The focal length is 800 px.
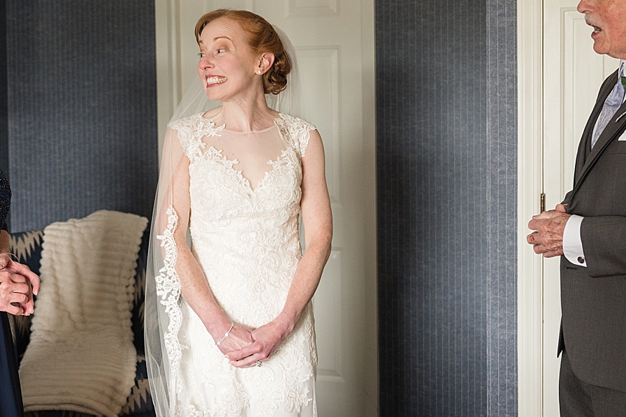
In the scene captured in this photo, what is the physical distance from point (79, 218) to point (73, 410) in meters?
1.43

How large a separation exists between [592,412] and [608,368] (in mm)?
169

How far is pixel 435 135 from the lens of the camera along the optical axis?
357 cm

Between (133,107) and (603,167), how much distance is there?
2.55m

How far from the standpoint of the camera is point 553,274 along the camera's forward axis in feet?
8.50

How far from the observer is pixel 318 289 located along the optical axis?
12.3 ft

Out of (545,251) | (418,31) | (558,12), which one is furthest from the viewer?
(418,31)

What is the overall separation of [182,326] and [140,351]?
4.18 ft

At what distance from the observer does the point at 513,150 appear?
261 centimetres

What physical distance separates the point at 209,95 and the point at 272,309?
60 centimetres

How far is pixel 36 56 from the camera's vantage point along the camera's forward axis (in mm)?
3975

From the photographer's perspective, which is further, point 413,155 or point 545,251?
point 413,155

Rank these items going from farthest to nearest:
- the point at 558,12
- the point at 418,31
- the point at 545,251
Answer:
the point at 418,31 > the point at 558,12 > the point at 545,251

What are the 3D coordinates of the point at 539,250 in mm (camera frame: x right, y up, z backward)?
(537, -98, -1963)

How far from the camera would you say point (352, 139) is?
365 centimetres

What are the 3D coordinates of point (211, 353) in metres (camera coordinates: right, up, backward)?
(-0.27, -0.39, -2.16)

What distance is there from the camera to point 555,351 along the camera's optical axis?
2.63 meters

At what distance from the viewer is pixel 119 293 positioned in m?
3.38

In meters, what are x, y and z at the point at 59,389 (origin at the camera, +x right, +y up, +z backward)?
(-0.90, -0.64, -2.84)

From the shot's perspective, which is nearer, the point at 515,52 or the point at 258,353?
the point at 258,353

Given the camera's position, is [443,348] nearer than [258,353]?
No

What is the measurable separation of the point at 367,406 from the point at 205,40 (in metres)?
2.14

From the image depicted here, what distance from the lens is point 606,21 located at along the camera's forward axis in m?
1.90
